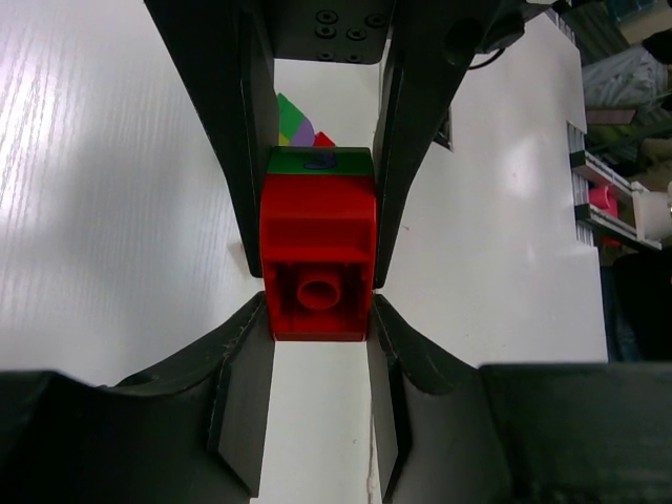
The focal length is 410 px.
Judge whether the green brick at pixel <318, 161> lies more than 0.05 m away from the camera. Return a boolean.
true

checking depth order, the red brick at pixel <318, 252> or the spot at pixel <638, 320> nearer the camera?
the red brick at pixel <318, 252>

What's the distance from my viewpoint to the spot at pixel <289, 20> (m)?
approx. 0.126 m

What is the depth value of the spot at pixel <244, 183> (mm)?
approx. 115 mm

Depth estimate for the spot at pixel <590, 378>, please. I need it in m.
approx. 0.033 m

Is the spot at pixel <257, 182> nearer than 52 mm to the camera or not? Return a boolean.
false

